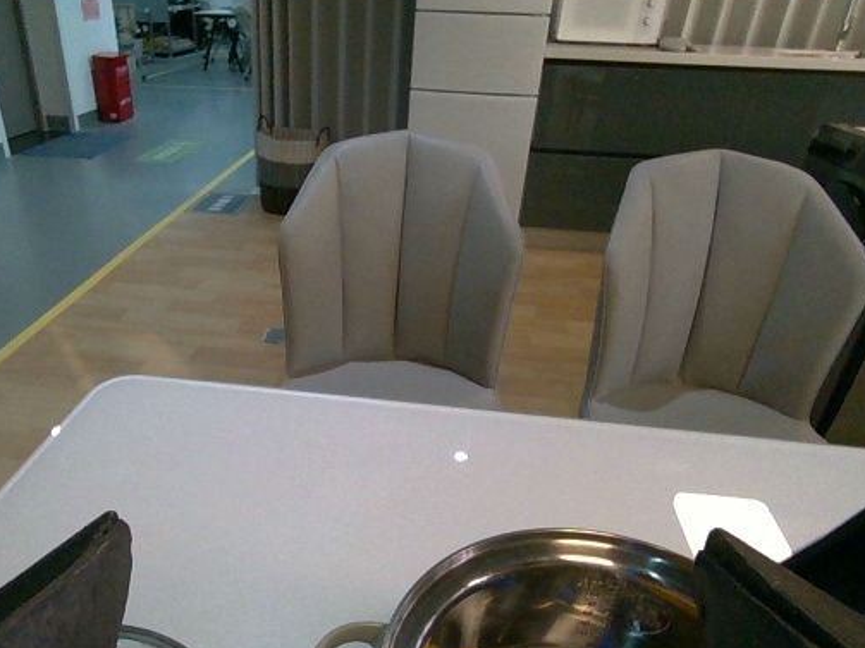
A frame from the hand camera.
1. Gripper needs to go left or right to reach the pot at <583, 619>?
Right.
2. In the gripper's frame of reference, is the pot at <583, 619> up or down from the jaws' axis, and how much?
Down 25.4 cm.
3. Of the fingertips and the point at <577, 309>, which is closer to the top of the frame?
The point at <577, 309>.
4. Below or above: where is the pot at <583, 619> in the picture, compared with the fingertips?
Below.
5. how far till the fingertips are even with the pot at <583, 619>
Roughly 21.4 cm.
